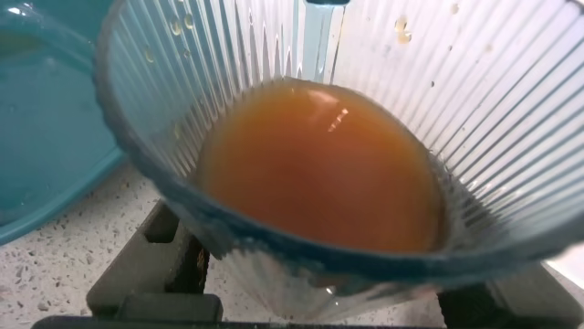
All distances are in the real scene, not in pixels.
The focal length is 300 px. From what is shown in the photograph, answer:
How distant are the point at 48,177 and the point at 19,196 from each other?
1.8cm

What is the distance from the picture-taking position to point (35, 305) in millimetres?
162

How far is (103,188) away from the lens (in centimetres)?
20.2

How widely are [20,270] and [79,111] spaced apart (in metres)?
0.113

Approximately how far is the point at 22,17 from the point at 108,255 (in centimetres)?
19.0

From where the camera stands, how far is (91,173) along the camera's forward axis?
12.9cm

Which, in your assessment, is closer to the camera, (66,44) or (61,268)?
(61,268)

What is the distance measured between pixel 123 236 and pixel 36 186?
6.1 cm

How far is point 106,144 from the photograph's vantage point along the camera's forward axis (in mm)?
213

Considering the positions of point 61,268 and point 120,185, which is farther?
point 120,185

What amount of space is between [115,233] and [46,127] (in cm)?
9.0

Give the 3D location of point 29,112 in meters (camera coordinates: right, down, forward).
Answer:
(-0.182, -0.038, 0.204)

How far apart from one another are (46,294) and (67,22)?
0.645 feet

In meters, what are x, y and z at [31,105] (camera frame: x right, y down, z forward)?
(-0.183, -0.044, 0.207)

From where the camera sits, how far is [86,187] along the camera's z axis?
128 mm

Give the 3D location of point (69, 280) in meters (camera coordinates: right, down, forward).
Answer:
(-0.130, 0.066, 0.173)

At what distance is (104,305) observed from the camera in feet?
0.210

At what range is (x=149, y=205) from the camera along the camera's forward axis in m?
0.210

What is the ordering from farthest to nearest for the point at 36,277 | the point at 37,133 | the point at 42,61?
the point at 42,61
the point at 37,133
the point at 36,277

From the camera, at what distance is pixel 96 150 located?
20.9 centimetres

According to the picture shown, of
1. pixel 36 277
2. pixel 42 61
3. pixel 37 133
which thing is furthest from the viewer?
pixel 42 61

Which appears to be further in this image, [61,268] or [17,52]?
[17,52]

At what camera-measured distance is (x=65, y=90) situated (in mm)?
220
